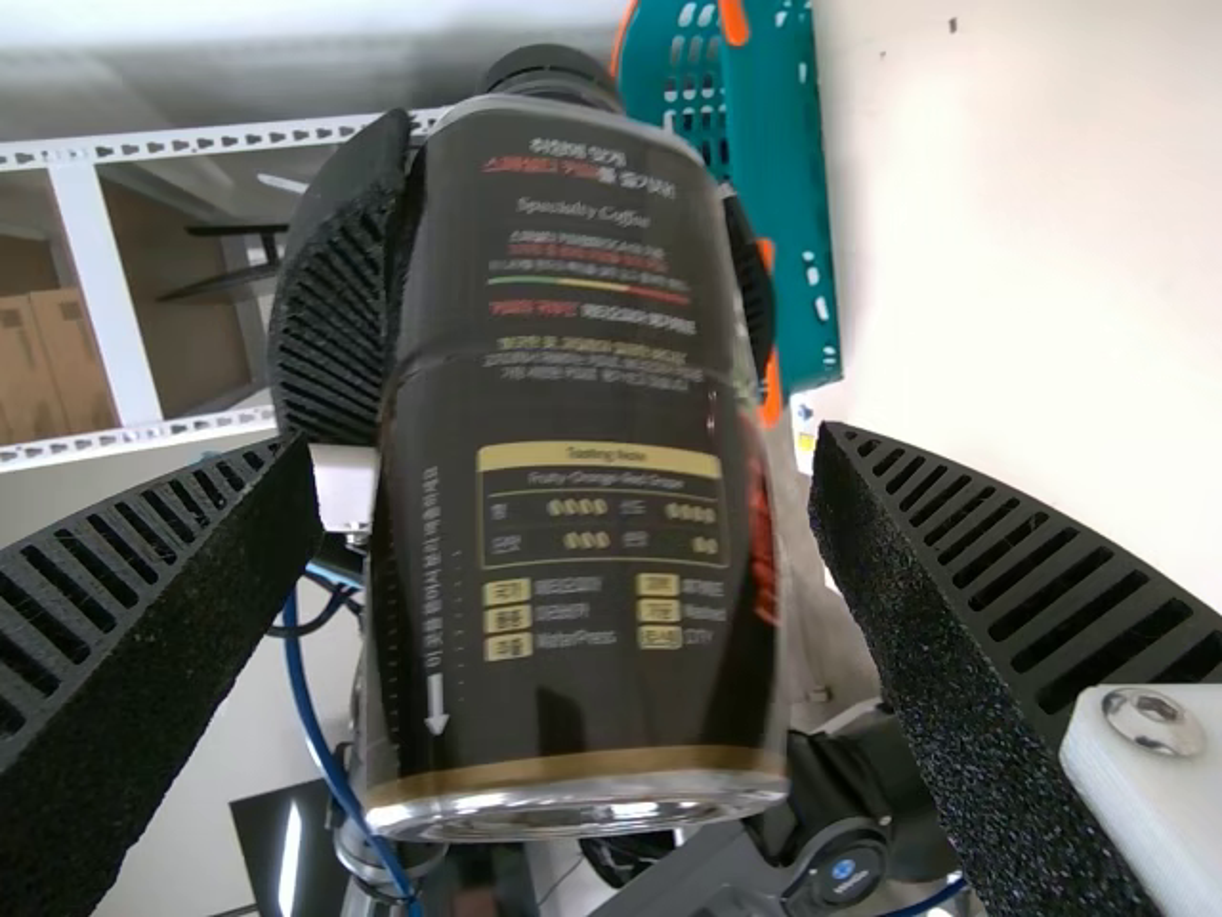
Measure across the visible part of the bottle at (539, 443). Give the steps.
True size ≈ 4.9 cm
Endpoints: (380, 448), (758, 438)
Apparent size = sqrt((758 - 380)^2 + (448 - 438)^2) = 378 px
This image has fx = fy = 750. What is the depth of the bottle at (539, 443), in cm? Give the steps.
Depth = focal length * true size / apparent size = 750 * 4.9 / 378 = 9.7 cm
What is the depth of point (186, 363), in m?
1.201
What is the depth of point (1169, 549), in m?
0.319
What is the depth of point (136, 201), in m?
1.097
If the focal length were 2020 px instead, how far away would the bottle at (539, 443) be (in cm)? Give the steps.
Depth = focal length * true size / apparent size = 2020 * 4.9 / 378 = 26.2 cm
